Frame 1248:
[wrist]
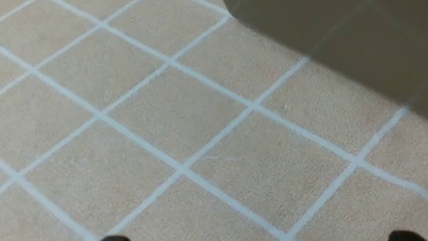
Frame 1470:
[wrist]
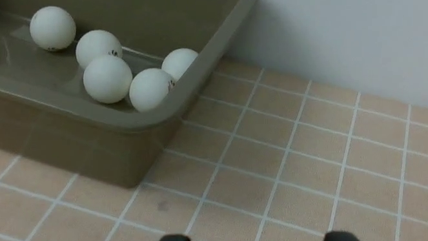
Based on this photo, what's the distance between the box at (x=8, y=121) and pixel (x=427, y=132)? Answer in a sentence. Measured in 3D, the distance from the box at (x=8, y=121) to pixel (x=427, y=132) is 14.0 inches.
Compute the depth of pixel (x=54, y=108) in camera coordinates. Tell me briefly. The camera sees pixel (x=54, y=108) at a depth of 14.3 inches.
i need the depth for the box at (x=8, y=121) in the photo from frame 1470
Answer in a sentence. The z-distance from the camera to the box at (x=8, y=121) in the photo from frame 1470 is 16.3 inches.
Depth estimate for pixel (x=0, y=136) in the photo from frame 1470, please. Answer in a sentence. From where the picture was taken, pixel (x=0, y=136) in the photo from frame 1470 is about 17.3 inches away.
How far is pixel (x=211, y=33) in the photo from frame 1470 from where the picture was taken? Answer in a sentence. Pixel (x=211, y=33) in the photo from frame 1470 is at a depth of 21.2 inches.
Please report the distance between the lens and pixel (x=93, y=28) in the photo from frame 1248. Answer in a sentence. The camera is separated from pixel (x=93, y=28) in the photo from frame 1248 by 11.0 inches.
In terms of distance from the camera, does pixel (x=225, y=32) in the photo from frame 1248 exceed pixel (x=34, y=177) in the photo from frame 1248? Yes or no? yes
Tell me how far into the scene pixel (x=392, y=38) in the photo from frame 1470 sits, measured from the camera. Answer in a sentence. The distance from the camera to pixel (x=392, y=38) in the photo from frame 1470 comes out to 20.7 inches.
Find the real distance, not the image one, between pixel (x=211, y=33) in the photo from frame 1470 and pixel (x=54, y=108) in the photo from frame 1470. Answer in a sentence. Going straight from pixel (x=211, y=33) in the photo from frame 1470 to pixel (x=54, y=108) in the photo from frame 1470 covers 8.4 inches.
